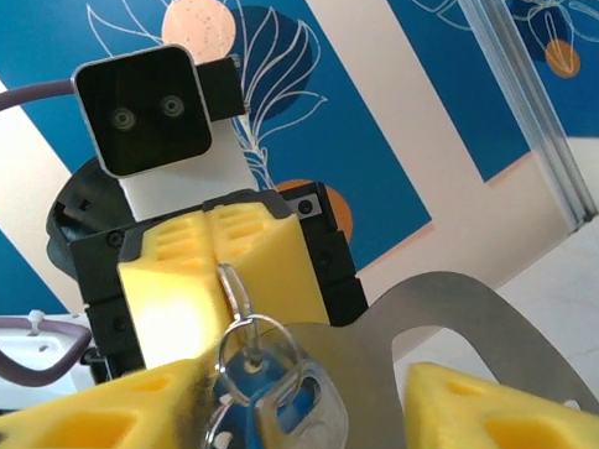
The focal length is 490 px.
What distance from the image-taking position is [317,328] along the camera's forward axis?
0.13 meters

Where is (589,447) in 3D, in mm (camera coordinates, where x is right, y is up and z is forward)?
(37, -29, 63)

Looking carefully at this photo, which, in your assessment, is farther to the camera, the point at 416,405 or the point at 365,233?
the point at 365,233

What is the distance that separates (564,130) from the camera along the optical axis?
76.4 cm

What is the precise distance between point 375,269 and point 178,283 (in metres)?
0.69

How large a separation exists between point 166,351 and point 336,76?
0.66 m

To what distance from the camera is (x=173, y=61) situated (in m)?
0.17

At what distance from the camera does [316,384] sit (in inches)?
4.09

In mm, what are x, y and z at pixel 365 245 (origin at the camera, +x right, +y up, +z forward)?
(105, -33, 776)

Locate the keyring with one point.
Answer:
[306,424]

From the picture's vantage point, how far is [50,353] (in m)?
0.31

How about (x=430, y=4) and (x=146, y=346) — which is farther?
(x=430, y=4)

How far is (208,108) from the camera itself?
184 millimetres

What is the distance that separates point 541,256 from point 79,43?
2.605ft

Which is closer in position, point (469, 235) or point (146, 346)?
point (146, 346)

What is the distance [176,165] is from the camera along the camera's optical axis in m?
0.19

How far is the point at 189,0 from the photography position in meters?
0.66

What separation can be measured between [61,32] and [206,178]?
57.3cm
